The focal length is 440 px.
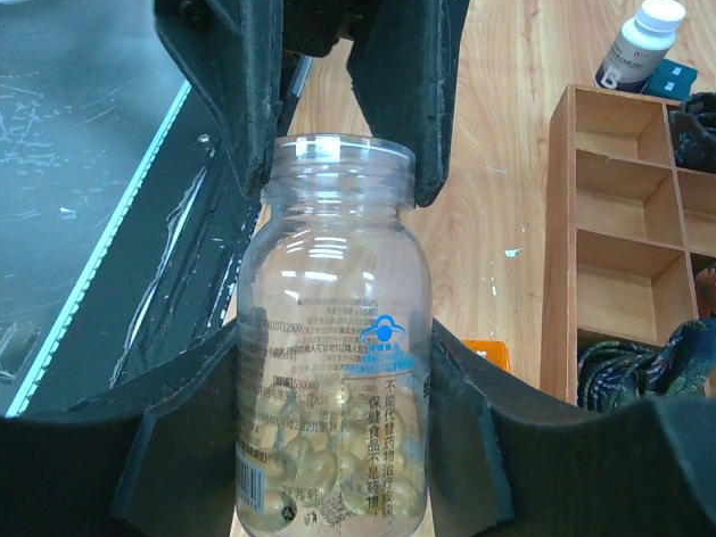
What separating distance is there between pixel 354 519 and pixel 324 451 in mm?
16

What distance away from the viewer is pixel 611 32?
540 millimetres

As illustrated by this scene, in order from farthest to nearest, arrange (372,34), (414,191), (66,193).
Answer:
(66,193) > (372,34) > (414,191)

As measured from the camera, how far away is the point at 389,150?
0.100 m

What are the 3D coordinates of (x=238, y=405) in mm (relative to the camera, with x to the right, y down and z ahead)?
(-28, 32, 105)

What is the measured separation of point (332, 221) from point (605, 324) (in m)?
0.327

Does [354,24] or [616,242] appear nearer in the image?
[354,24]

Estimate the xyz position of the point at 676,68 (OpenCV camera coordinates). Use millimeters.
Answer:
(341, -214, 469)

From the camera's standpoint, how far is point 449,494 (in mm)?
94

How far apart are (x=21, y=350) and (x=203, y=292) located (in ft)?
0.455

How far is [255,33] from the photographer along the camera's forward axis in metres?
0.095

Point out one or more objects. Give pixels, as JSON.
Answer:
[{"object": "small orange block", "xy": [487, 355]}]

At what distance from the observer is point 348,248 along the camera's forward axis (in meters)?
0.094

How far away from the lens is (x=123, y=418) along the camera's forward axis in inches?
2.51

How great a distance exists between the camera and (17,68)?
481 mm

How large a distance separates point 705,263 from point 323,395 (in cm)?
36.0

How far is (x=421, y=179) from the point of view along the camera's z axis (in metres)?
0.113

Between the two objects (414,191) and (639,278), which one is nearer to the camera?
(414,191)
